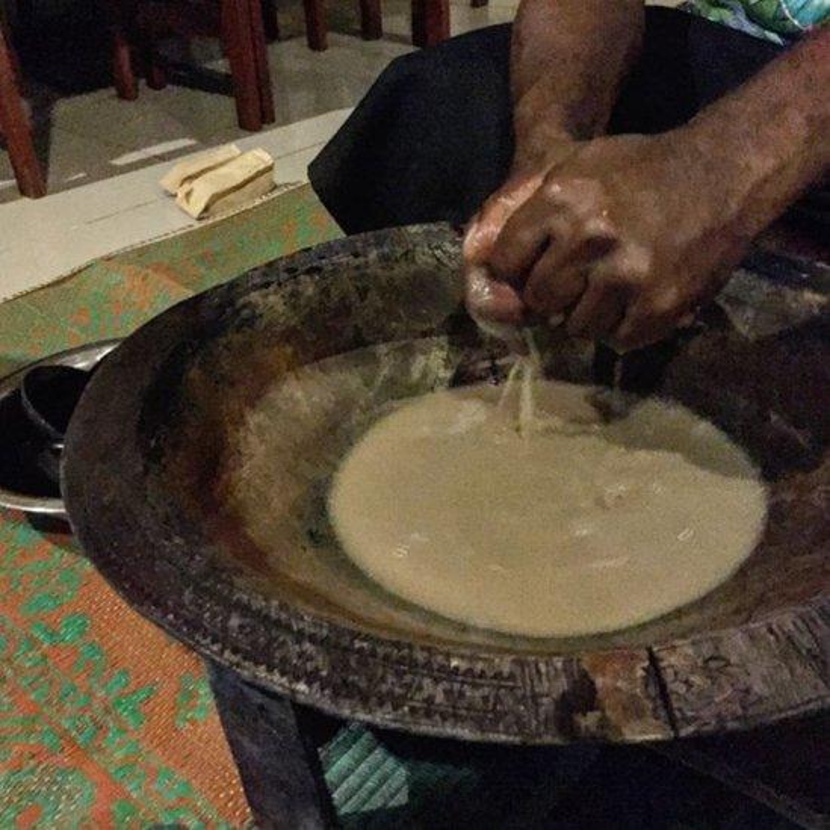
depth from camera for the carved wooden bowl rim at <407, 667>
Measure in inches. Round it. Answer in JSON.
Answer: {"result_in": 39}
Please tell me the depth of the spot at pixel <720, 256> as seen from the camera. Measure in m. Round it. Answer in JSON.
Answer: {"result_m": 1.17}
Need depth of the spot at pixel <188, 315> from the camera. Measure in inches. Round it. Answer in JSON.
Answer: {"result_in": 51}
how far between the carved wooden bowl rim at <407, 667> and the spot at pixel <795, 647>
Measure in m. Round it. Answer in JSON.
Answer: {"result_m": 0.23}
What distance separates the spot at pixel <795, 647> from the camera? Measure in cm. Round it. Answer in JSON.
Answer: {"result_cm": 98}
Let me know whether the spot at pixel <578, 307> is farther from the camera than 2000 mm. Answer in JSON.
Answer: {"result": false}
